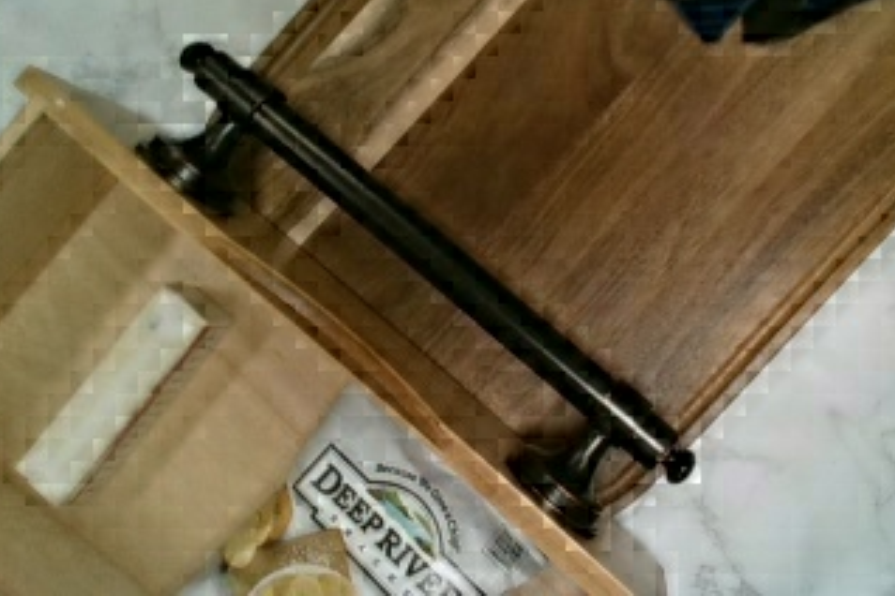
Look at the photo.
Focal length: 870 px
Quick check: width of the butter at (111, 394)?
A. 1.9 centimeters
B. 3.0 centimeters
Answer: B. 3.0 centimeters
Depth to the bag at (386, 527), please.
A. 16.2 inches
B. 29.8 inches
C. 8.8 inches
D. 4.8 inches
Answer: A. 16.2 inches
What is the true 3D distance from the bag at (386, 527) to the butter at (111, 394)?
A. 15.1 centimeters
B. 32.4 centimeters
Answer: A. 15.1 centimeters
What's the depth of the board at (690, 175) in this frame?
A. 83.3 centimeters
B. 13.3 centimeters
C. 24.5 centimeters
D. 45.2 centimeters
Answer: D. 45.2 centimeters
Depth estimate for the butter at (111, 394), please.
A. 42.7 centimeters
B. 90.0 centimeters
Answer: A. 42.7 centimeters
